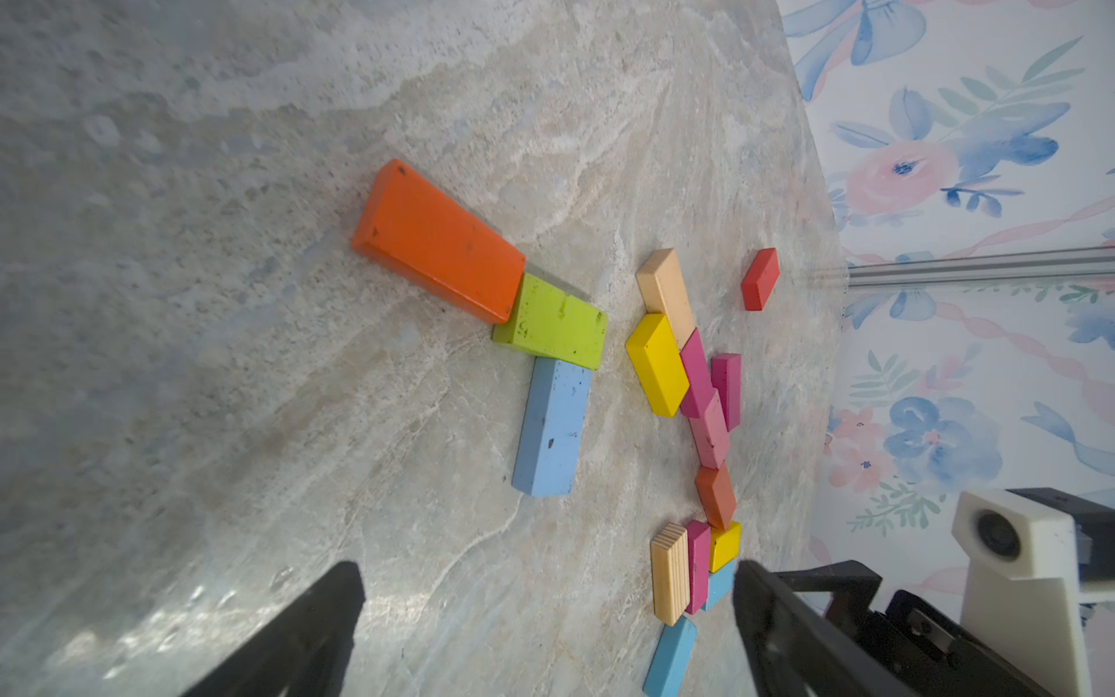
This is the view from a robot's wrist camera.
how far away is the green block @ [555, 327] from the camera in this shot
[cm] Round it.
17 centimeters
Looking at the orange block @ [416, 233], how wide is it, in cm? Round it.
3 centimeters
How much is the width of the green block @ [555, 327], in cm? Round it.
3 centimeters
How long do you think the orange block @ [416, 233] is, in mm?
60 millimeters
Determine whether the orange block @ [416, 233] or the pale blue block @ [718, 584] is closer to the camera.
The orange block
